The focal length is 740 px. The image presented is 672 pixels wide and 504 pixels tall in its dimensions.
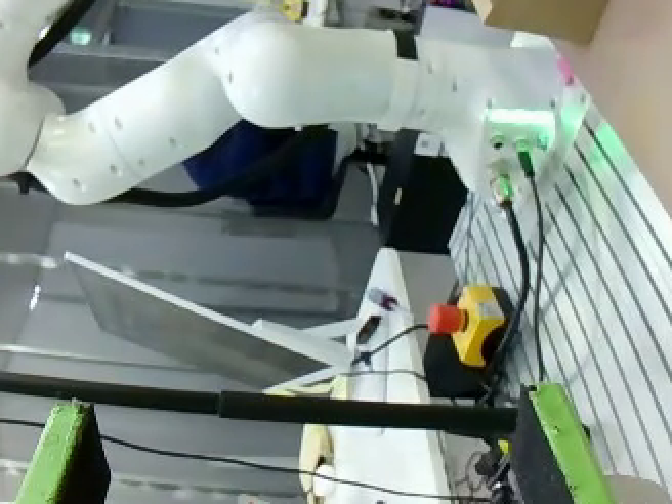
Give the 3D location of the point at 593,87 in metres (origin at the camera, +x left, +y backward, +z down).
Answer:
(-0.188, -0.512, -0.117)

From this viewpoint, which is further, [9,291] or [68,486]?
[9,291]

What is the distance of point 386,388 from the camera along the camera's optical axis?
1.042 metres

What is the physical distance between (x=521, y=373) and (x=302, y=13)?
186.8 centimetres

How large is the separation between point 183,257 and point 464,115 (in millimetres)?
3185

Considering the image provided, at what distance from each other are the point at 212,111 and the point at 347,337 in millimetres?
515

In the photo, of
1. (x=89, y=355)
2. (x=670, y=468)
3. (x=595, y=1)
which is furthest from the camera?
(x=89, y=355)

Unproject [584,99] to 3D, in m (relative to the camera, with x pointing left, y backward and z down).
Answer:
(-0.274, -0.775, -0.163)

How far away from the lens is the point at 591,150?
76.8 centimetres

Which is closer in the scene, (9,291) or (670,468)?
(670,468)

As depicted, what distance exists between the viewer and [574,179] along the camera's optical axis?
2.624 ft

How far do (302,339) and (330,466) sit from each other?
20.05 inches

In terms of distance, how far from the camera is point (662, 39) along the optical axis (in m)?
0.426

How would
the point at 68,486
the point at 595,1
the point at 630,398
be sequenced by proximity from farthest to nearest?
the point at 630,398
the point at 595,1
the point at 68,486

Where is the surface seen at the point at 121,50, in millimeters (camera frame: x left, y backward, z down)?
(1460, -4859, -1390)

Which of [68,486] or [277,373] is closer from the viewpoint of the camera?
[68,486]

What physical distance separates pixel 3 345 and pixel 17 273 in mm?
464

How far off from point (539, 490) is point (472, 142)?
76.0cm

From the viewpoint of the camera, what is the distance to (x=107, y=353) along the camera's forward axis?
3.363 meters

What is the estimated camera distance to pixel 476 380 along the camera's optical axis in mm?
957

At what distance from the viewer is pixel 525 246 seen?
2.948 ft

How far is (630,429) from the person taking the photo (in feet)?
2.121

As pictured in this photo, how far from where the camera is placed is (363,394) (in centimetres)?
113.7
